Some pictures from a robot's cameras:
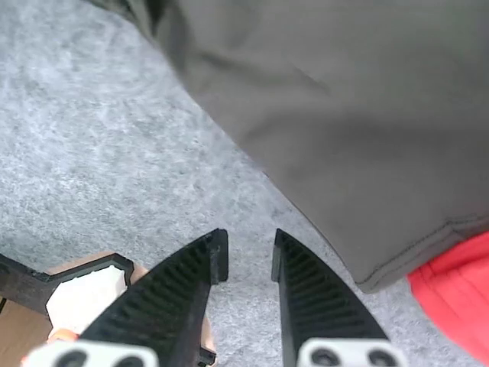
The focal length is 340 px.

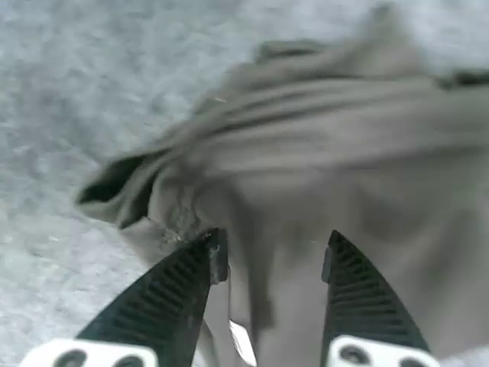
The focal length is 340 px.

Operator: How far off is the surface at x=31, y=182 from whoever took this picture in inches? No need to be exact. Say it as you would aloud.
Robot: six inches
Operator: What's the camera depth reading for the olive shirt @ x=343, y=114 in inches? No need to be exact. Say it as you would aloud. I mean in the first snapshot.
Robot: seven inches
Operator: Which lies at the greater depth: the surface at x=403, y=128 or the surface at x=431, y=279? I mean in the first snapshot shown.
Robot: the surface at x=431, y=279
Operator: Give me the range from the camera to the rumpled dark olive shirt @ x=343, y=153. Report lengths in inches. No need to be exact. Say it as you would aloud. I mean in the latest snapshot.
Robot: six inches
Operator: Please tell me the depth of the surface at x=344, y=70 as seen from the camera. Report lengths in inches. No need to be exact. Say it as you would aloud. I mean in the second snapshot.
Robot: five inches
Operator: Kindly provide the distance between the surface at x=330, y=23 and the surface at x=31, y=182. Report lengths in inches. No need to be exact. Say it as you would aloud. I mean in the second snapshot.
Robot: six inches
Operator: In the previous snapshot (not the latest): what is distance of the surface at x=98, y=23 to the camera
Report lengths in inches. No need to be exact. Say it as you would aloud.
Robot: six inches
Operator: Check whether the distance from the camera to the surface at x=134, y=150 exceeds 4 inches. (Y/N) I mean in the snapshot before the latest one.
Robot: Y
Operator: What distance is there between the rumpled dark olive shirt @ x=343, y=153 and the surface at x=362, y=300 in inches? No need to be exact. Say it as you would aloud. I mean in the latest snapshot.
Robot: three inches
